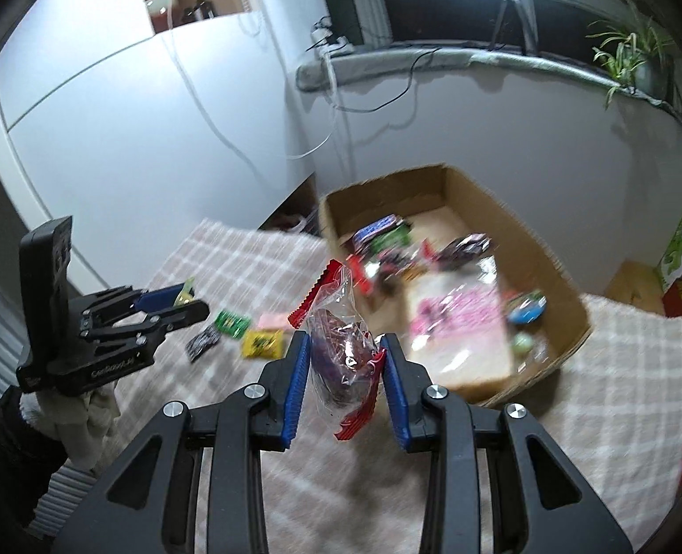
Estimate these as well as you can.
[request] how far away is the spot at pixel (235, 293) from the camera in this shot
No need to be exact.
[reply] 320 mm
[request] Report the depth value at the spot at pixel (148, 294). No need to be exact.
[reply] 192 mm
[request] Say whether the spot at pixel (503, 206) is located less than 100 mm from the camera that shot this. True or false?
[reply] False
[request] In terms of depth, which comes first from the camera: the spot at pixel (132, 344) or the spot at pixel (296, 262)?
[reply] The spot at pixel (132, 344)
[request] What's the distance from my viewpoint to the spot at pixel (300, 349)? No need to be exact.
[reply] 105 mm
